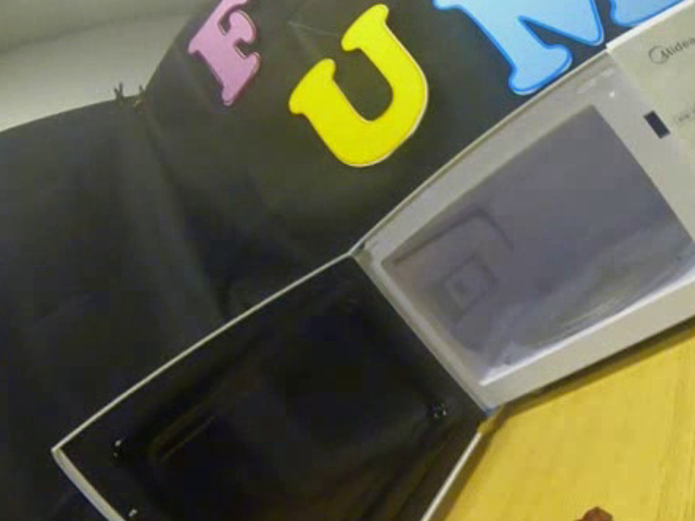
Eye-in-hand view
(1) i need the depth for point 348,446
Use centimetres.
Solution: 35.4
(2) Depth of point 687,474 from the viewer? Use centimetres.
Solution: 19.1
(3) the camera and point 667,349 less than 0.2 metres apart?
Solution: no
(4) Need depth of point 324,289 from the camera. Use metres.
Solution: 0.441
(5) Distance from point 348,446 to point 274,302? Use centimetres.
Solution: 13.5
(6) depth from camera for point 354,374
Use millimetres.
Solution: 407
